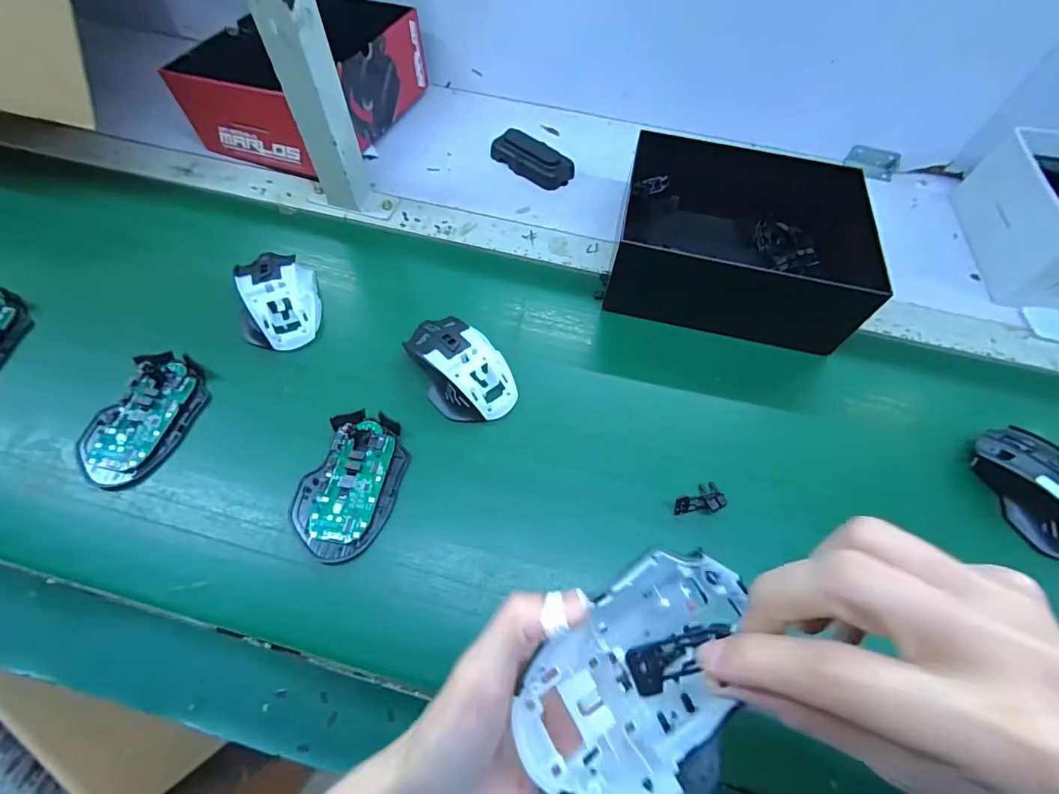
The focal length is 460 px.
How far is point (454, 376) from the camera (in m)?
0.387
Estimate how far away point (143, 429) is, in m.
0.362
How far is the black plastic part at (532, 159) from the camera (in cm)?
56.0
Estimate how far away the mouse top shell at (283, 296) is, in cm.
42.8
